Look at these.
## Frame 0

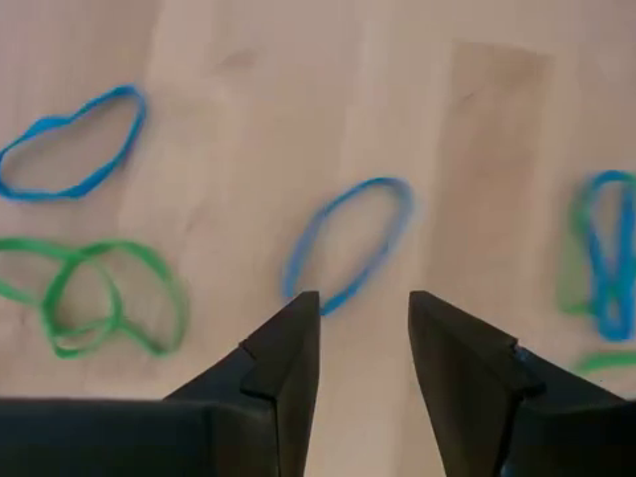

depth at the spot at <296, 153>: 7.8 in
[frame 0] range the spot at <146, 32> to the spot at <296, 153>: 3.5 in
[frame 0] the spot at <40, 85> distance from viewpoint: 7.7 in
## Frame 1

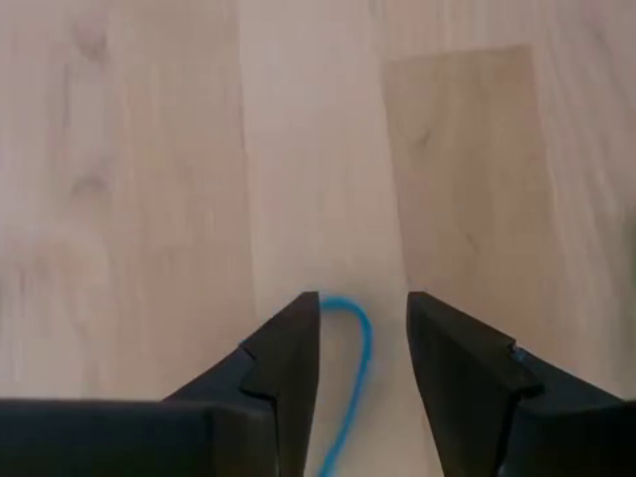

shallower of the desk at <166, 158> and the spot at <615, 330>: the spot at <615, 330>
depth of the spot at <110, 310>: 5.3 in
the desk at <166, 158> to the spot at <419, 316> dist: 3.7 in
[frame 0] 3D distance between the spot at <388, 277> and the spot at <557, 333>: 3.3 in
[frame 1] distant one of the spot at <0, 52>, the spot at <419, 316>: the spot at <0, 52>
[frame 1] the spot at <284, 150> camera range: 5.4 in
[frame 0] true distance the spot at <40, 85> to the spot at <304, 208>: 5.2 in
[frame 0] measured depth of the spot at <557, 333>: 7.8 in
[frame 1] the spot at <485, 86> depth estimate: 5.2 in
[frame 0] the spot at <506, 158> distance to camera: 8.0 in
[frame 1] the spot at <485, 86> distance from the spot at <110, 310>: 5.4 in
